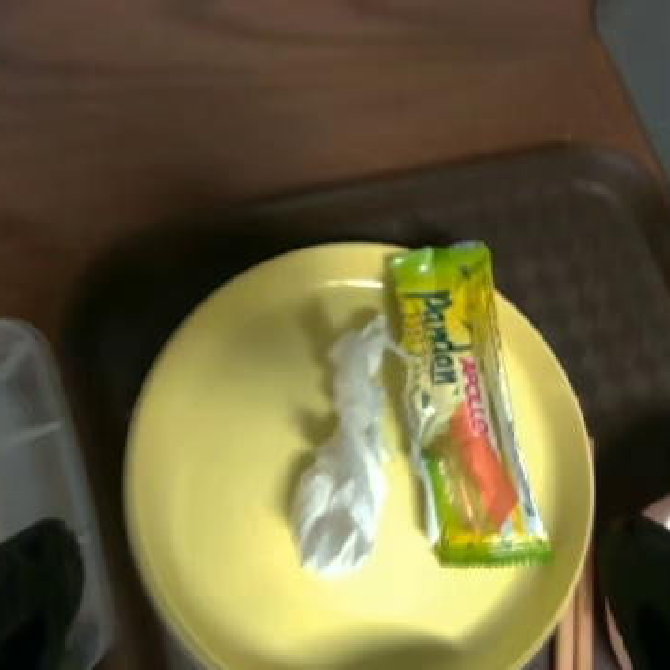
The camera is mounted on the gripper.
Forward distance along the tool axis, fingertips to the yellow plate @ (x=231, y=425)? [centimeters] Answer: around 13.6 cm
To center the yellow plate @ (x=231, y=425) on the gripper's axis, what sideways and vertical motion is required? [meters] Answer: left by 0.043 m, down by 0.069 m
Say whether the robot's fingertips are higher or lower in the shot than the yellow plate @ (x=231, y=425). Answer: lower
